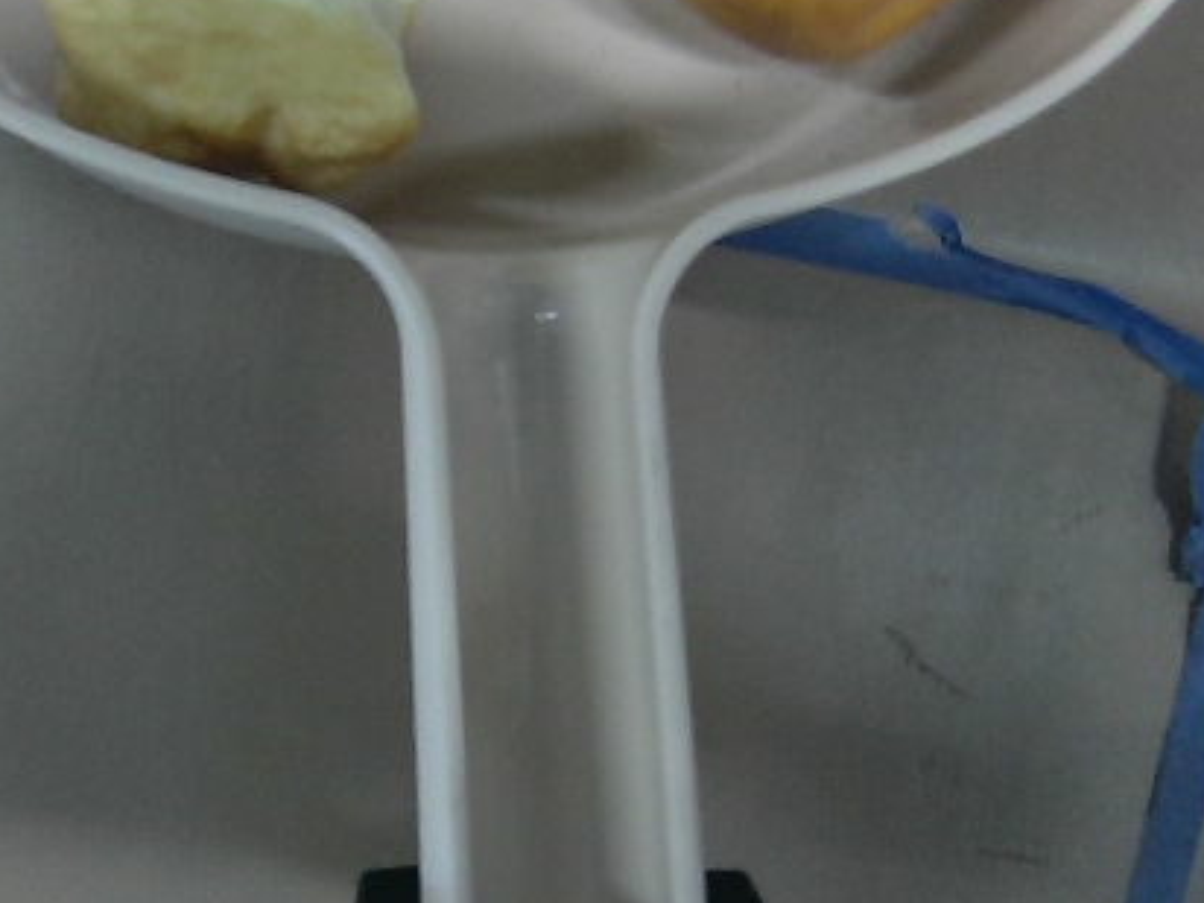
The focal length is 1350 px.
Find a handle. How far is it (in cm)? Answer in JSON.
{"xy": [553, 749], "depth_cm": 15.9}
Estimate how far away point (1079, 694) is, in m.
0.235
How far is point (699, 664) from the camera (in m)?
0.237
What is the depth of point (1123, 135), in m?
0.234
